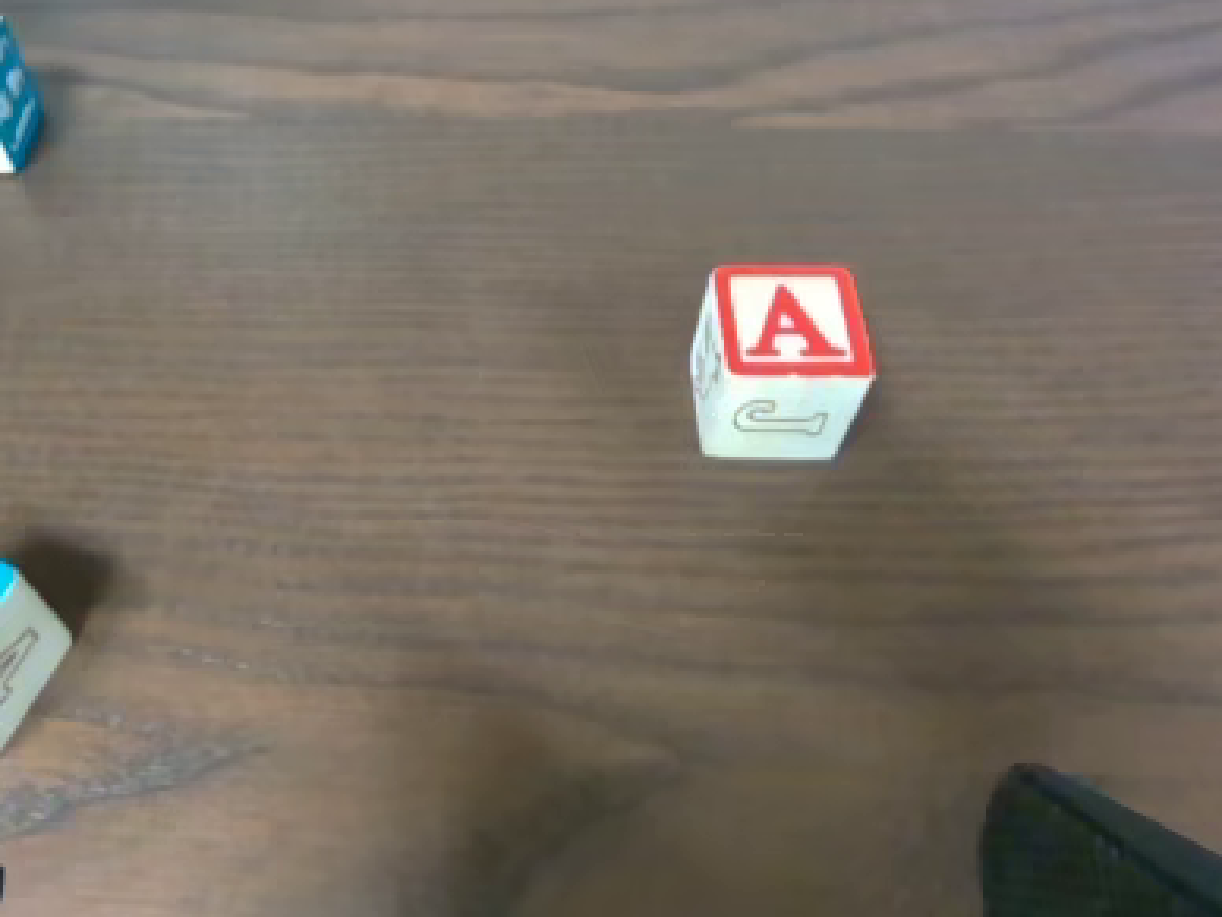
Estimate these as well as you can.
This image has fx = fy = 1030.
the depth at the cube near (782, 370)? The depth is 20.2 centimetres.
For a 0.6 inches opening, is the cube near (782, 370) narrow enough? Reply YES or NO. NO
